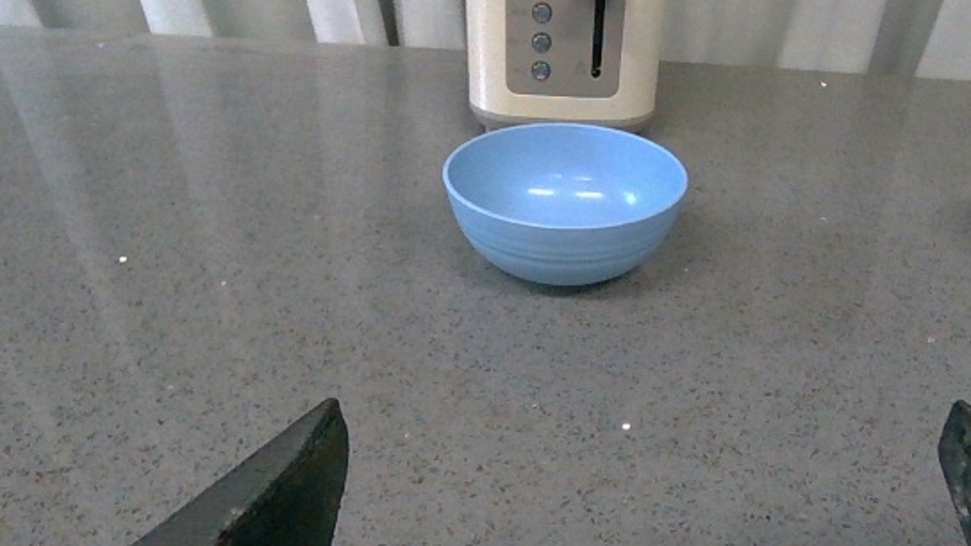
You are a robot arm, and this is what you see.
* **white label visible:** No
* **forward gripper travel left to the blue bowl (millimetres):** 341
